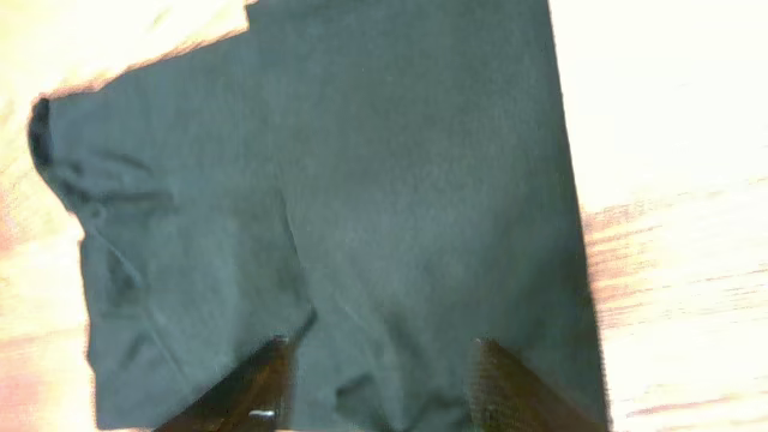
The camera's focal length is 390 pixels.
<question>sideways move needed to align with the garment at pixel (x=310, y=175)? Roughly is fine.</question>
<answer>left: 4 centimetres</answer>
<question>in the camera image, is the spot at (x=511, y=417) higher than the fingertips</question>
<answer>no</answer>
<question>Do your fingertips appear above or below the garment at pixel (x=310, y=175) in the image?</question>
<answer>below</answer>
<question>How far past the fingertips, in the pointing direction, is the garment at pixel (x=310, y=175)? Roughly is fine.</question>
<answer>14 centimetres</answer>
